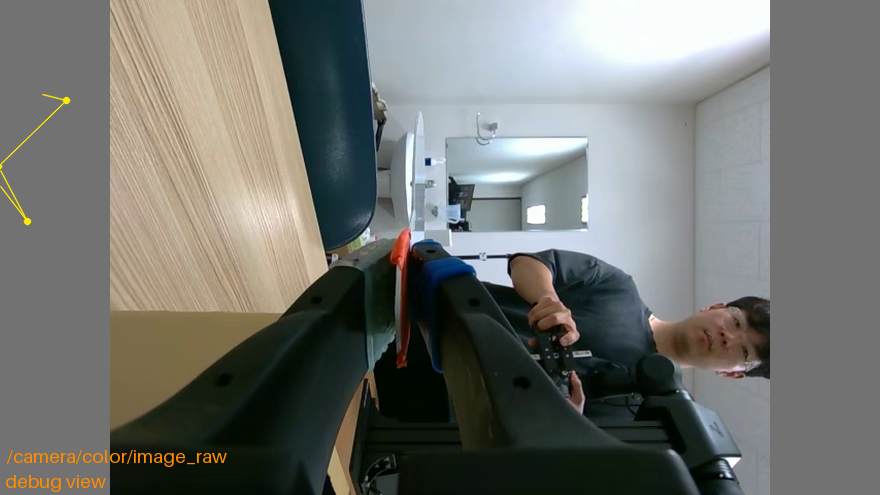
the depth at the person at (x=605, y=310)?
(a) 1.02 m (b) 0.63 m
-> (a)
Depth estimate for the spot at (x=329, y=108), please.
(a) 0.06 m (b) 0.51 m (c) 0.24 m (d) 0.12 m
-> (b)
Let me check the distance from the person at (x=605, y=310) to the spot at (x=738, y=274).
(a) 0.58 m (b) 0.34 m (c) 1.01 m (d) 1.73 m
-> (d)
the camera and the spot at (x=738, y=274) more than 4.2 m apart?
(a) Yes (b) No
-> (b)
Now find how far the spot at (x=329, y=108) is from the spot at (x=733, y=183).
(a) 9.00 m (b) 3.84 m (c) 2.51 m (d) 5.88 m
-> (c)
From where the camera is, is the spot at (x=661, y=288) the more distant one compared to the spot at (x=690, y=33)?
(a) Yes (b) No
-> (a)
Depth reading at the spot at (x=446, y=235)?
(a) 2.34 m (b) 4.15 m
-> (a)
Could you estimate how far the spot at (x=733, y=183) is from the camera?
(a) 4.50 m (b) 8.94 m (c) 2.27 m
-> (c)
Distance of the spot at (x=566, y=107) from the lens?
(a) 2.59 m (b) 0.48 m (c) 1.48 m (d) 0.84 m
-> (a)
